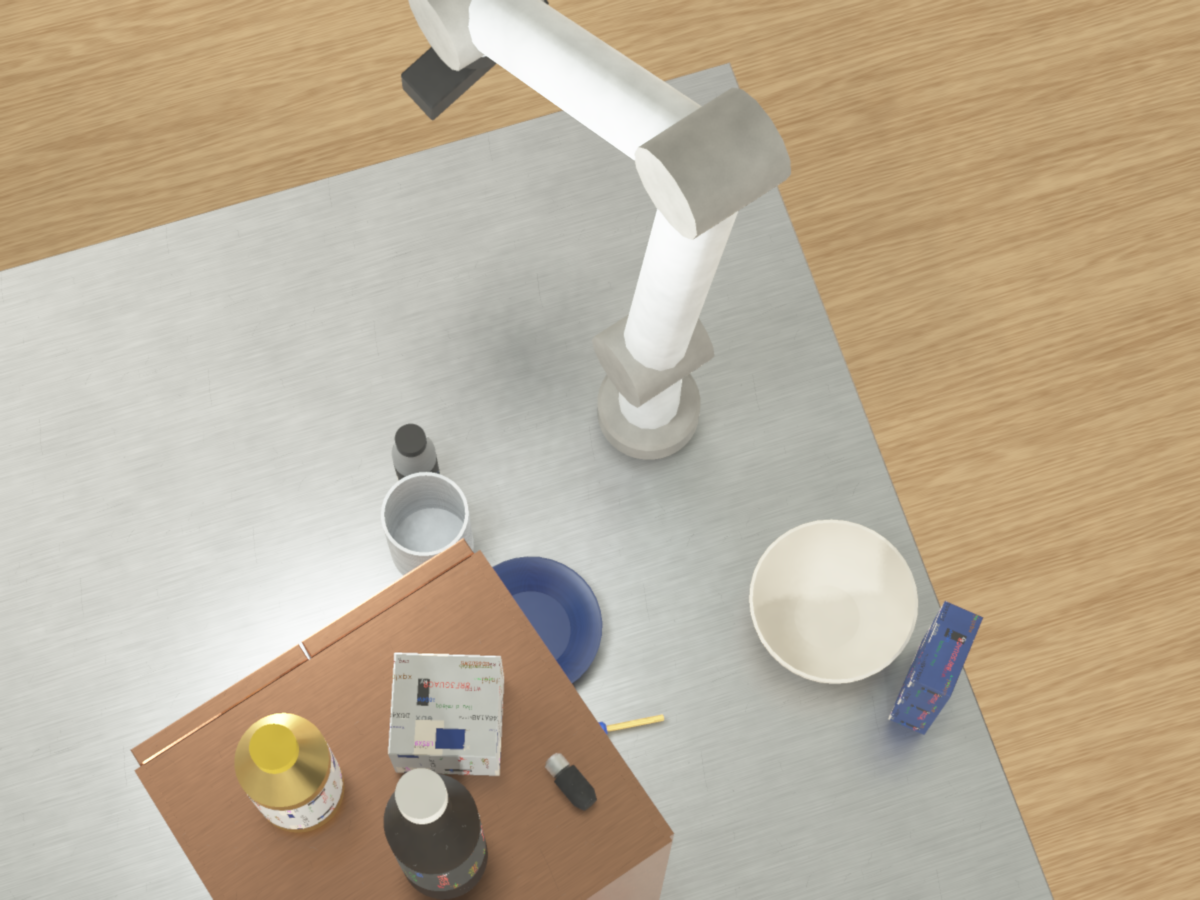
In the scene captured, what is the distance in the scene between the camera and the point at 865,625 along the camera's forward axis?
2.195m

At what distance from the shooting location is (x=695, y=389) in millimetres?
2246

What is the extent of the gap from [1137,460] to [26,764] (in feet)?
5.716

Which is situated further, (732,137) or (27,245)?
(27,245)

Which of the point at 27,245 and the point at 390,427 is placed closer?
the point at 390,427

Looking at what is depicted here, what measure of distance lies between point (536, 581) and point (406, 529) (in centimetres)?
14.3

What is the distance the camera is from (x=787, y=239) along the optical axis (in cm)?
233.9

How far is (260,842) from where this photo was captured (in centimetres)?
152.5

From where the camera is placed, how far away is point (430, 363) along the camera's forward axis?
7.515ft

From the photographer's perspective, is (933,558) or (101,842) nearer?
(101,842)

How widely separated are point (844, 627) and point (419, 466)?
1.475 feet

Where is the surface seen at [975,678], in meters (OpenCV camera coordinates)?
(0.528, 0.322, 3.118)

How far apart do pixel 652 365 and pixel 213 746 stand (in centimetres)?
66.6

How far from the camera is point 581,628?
7.178ft

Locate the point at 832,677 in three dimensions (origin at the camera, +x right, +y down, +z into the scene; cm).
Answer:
(22.5, 22.1, 214.8)

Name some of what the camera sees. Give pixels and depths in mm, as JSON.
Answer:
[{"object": "bottle", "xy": [436, 834], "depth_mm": 1351}, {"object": "bowl", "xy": [833, 601], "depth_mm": 2205}]

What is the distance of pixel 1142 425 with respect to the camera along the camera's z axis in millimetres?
3244

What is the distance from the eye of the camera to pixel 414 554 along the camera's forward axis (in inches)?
83.06
